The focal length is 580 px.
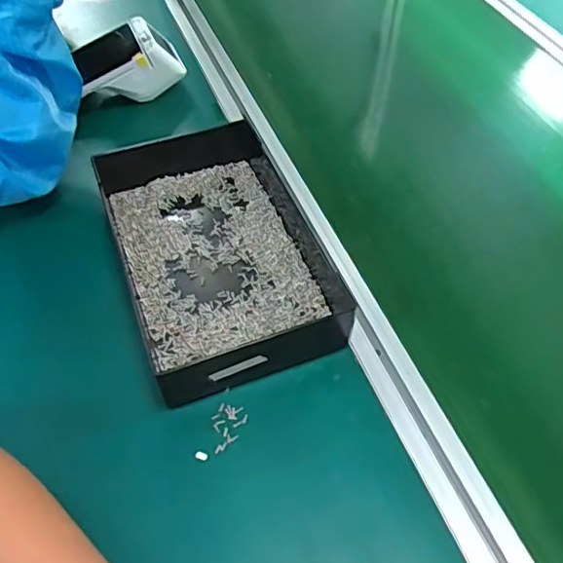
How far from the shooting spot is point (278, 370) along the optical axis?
0.471m

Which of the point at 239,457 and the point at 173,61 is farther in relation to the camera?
the point at 173,61

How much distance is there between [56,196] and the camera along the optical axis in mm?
619

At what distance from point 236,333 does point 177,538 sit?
0.162m

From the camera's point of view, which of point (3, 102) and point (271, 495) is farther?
point (3, 102)

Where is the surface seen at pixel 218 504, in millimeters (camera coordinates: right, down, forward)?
(-45, 158, 414)

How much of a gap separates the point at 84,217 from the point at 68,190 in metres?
0.048

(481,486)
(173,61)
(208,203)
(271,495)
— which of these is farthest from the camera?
(173,61)

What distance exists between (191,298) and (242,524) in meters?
0.191

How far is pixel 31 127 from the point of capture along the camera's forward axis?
1.675 feet

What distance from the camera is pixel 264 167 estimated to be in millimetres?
611

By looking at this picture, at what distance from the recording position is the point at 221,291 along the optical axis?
51.0 cm

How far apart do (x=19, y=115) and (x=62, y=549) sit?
36.4cm

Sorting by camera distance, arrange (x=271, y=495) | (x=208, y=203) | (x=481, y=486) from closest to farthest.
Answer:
(x=271, y=495) → (x=481, y=486) → (x=208, y=203)

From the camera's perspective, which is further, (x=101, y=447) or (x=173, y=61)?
(x=173, y=61)

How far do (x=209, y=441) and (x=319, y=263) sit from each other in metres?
0.187

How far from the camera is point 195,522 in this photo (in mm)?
407

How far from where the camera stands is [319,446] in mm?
440

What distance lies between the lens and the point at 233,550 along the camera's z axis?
396 millimetres

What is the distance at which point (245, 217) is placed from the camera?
566 millimetres

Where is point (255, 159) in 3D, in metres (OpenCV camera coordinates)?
(-0.027, -0.128, 0.611)

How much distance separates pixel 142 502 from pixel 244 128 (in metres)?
0.363

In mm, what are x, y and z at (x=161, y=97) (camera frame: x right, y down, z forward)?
(-144, -220, 699)
